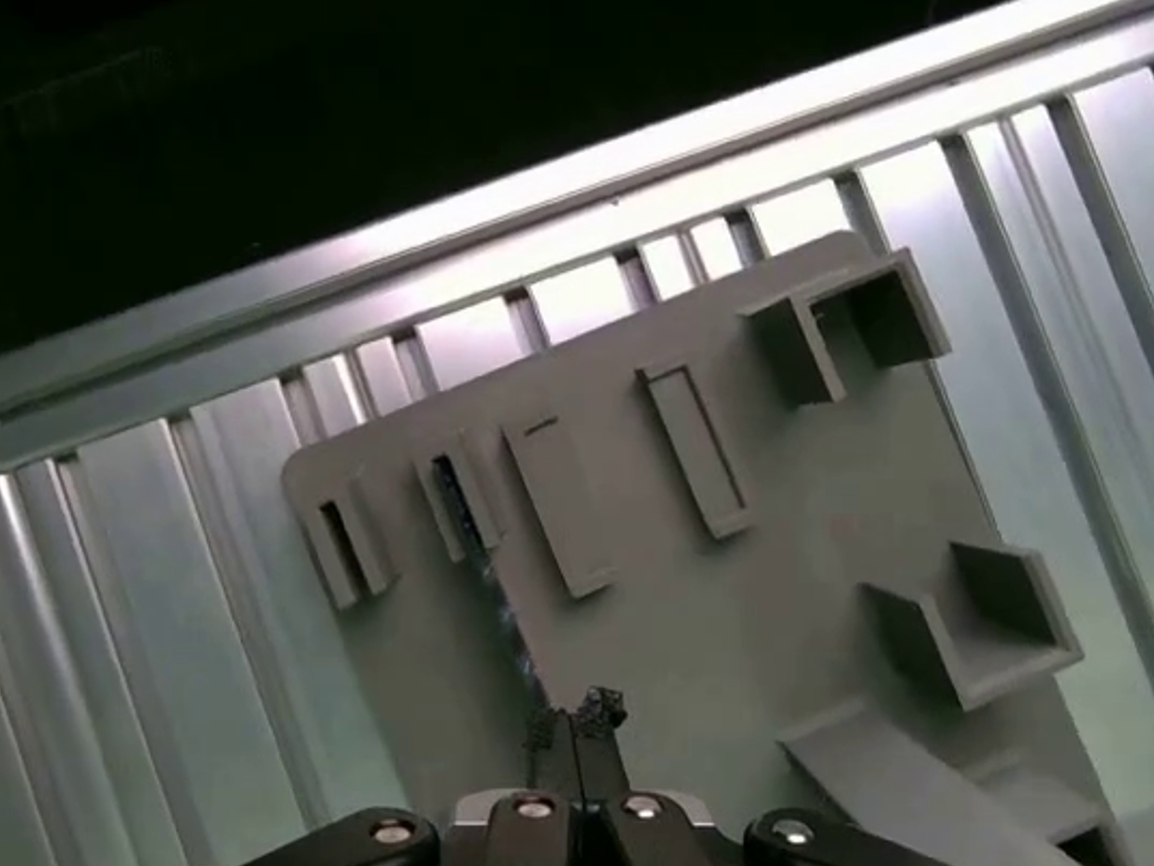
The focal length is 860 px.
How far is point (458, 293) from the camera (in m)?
0.285
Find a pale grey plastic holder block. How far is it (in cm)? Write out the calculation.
Location: (680, 531)
Endpoints: (394, 749), (988, 516)
Span in pixels = sqrt((988 - 394)^2 + (749 - 516)^2) = 638 px
Physical span: about 20.7 cm
Distance = focal length * physical span / span in pixels = 860 * 20.7 / 638 = 27.9 cm
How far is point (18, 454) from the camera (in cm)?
27.9
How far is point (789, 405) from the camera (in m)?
0.278
